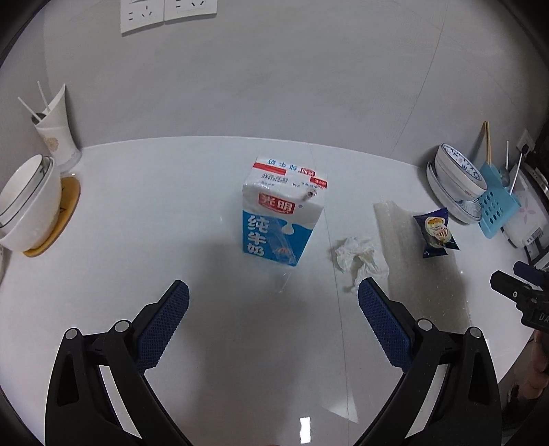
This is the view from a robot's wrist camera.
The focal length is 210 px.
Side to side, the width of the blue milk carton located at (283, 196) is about 62 millimetres.
